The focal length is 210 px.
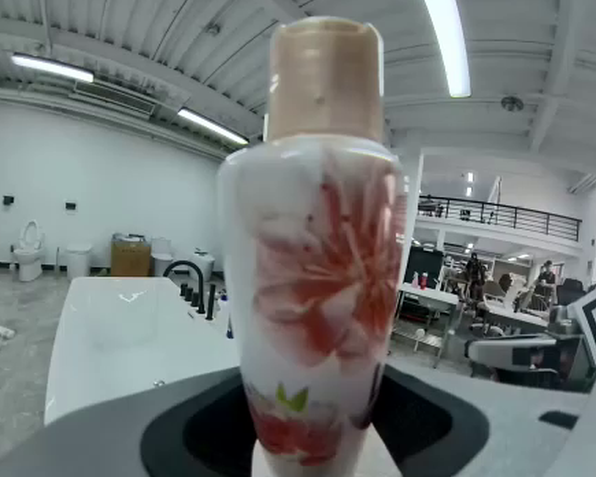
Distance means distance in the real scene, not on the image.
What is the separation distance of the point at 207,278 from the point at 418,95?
4325mm

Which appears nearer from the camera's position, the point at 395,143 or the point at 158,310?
the point at 158,310

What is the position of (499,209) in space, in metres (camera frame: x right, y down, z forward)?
(8.080, -1.484, 6.237)

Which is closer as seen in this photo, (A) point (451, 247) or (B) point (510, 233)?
(B) point (510, 233)

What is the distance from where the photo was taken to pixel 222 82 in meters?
2.34

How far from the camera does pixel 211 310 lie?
3.266ft

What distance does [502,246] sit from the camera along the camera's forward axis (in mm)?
6575

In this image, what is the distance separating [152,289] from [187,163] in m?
3.29

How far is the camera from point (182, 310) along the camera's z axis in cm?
106.3

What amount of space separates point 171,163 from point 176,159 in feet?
0.38

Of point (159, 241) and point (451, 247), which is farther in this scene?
point (451, 247)

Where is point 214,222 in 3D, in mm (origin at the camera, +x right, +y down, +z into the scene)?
(-1800, -360, 4384)

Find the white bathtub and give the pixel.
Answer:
(114, 329)

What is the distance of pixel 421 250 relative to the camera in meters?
2.50

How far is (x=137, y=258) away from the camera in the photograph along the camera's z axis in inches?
106.50

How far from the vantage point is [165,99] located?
2608mm

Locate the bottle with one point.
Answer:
(319, 288)

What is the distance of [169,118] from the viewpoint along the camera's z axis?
10.646 feet

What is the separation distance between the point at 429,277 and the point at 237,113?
11.506 feet
